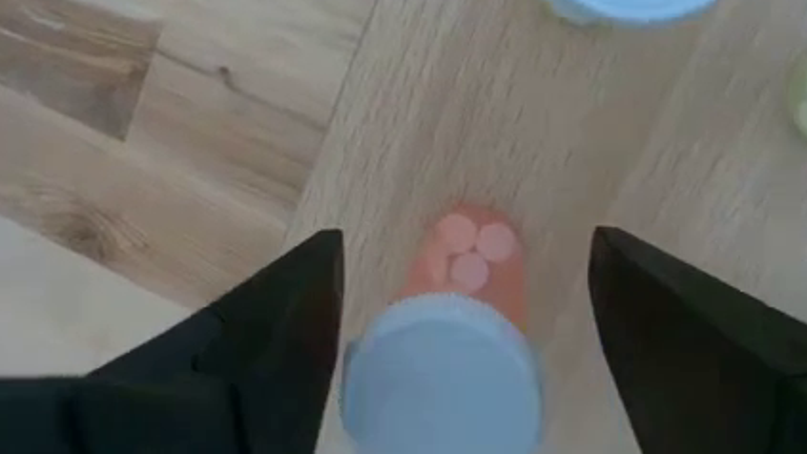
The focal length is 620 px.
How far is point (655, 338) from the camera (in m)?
0.081
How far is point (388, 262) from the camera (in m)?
0.143
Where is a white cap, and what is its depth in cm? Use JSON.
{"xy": [439, 392], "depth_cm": 7.8}
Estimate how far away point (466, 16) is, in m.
0.133
